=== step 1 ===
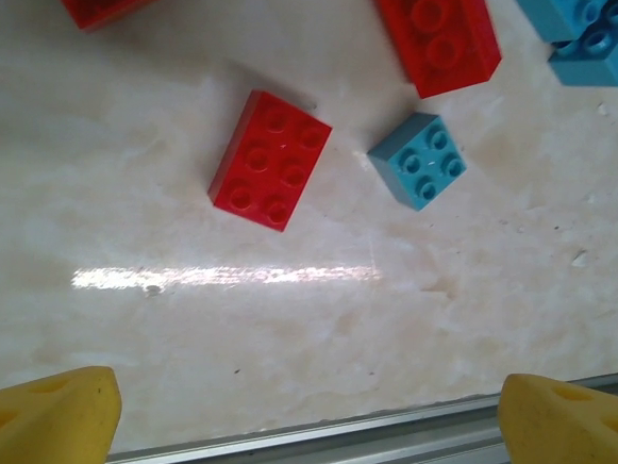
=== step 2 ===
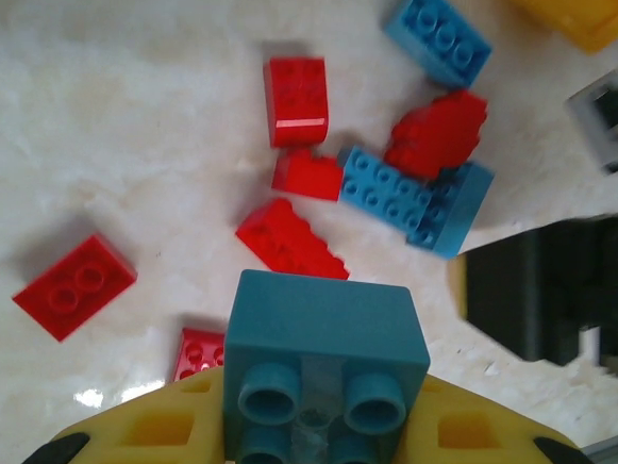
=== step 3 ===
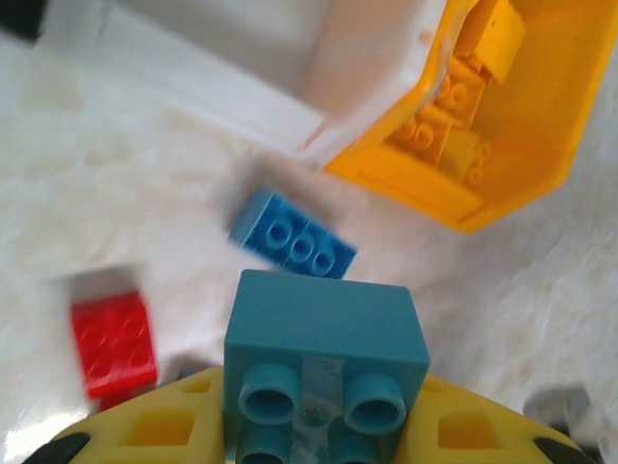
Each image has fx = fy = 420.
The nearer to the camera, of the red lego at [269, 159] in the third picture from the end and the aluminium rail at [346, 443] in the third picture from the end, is the red lego.
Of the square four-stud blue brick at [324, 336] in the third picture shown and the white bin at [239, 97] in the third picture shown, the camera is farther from the white bin.
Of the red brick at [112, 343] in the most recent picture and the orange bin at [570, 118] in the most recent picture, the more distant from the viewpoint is the orange bin.
